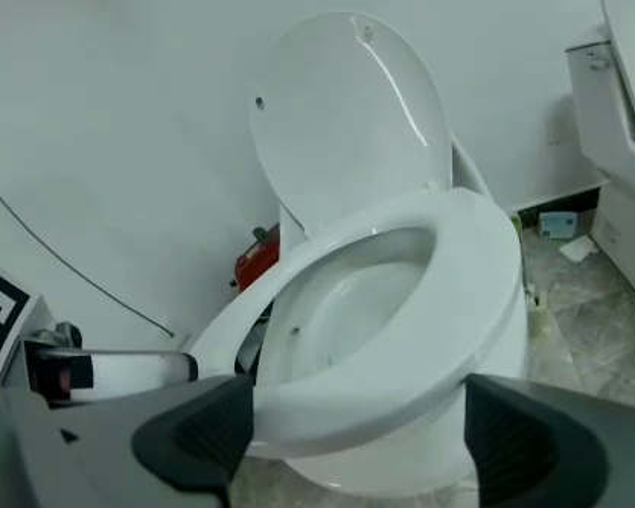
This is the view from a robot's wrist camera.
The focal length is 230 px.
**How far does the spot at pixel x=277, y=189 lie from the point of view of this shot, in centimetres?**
Roughly 49.6 centimetres from the viewpoint.

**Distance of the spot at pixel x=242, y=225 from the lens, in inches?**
Somewhere near 42.3 inches.

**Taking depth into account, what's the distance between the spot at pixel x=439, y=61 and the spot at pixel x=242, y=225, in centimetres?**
Roughly 99.5 centimetres.

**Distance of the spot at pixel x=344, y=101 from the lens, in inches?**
It's 14.9 inches away.

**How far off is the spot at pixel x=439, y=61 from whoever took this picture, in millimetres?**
It's 491 millimetres away.

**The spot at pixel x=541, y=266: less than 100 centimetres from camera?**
Yes

